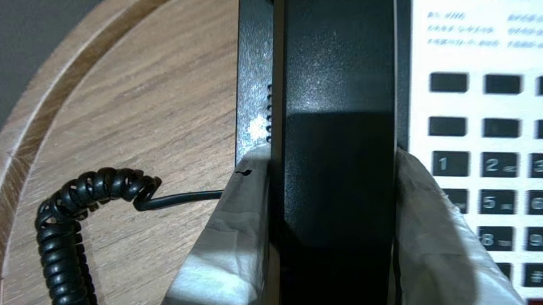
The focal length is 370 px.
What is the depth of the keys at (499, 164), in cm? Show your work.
True size ≈ 1.5 cm
Edges: (482, 164), (517, 164)
Apparent size = 517 - 482 = 35 px
Distance = focal length × true size / apparent size = 370 × 1.5 / 35 = 15.9 cm
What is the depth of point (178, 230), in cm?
18.6
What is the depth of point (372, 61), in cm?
11.9
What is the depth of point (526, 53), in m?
0.14
